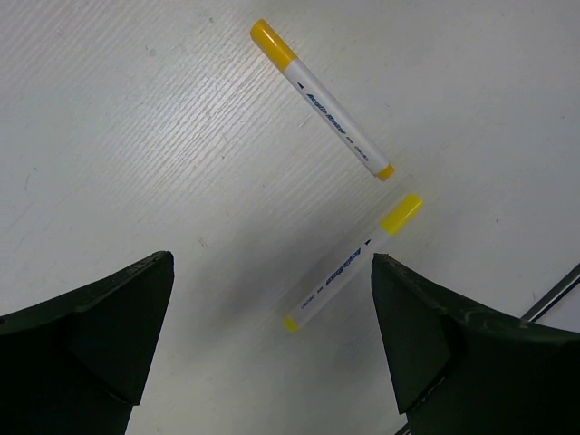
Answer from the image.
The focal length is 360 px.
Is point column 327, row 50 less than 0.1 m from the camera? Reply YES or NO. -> NO
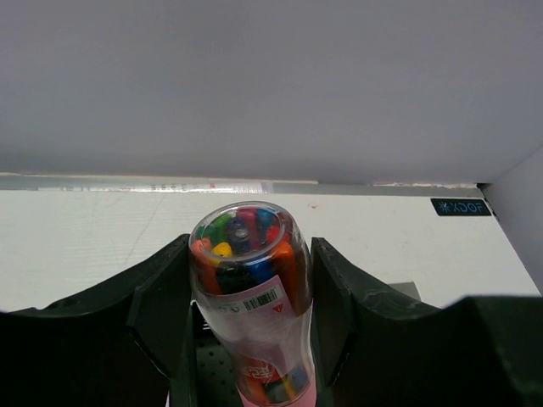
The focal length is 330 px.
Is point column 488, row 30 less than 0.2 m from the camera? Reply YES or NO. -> NO
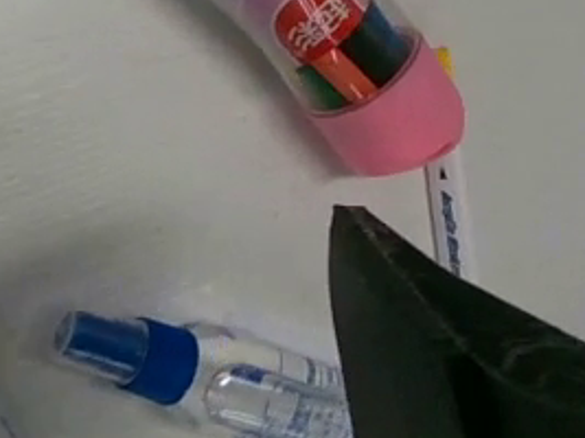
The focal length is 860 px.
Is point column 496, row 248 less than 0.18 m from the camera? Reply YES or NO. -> NO
